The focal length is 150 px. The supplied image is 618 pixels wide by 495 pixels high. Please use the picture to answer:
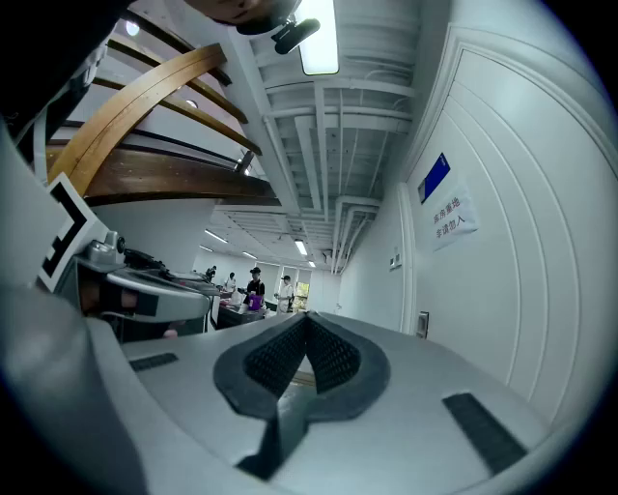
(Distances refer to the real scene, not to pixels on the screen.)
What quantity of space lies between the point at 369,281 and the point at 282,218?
6.030 ft

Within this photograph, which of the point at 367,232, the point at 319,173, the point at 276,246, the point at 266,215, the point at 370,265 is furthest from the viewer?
the point at 276,246

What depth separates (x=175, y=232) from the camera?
5.576ft

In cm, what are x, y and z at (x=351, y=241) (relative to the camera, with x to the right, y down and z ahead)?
(76.9, -3.4, 260.6)

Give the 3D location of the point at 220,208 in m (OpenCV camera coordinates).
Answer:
(-1.642, -0.639, 2.420)

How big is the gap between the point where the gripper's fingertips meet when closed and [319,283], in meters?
4.52

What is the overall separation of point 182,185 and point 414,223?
1.39m

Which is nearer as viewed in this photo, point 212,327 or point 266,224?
point 212,327

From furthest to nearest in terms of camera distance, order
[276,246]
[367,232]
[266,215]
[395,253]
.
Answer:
[276,246]
[266,215]
[367,232]
[395,253]

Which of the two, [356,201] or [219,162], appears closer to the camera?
[356,201]

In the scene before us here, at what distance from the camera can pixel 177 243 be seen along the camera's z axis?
1.75m

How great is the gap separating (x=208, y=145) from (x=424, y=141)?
2849mm

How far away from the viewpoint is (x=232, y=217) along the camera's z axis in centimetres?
304.8

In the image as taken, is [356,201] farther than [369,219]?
No

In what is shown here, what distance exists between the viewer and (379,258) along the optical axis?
4.741ft

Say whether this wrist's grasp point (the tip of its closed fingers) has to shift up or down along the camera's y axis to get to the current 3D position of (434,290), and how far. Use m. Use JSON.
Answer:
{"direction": "down", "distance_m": 0.159}

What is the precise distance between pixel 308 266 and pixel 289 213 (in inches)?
96.11

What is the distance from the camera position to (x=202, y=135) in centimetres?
168.0

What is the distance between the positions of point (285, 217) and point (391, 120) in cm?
213.9

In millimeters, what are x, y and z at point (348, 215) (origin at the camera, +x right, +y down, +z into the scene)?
(507, -370, 1882)

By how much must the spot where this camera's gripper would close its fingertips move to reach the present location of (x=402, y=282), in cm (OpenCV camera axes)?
(61.0, 20.6, 74.0)

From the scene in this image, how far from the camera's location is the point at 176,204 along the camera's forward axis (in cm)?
162.7

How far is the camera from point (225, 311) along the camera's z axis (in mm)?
1231

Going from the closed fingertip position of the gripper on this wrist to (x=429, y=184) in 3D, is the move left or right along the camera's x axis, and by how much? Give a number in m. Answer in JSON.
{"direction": "right", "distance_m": 0.631}

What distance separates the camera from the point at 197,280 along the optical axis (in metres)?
0.93

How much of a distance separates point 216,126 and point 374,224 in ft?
6.19

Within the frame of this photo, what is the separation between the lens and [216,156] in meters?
2.14
